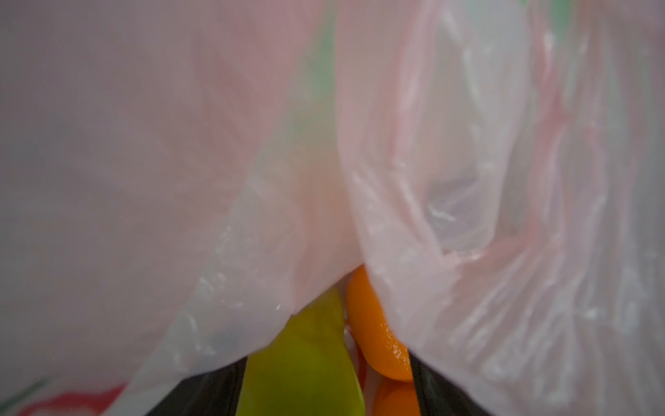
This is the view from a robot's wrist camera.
(1) How far must the end effector move forward until its tips are level with the orange at pixel <378, 331>, in inches? Just the number.
Solution: 1.0
(2) How far across, left or right, is the orange at pixel <378, 331> from the jaws, in inches?
Solution: 1.1 right
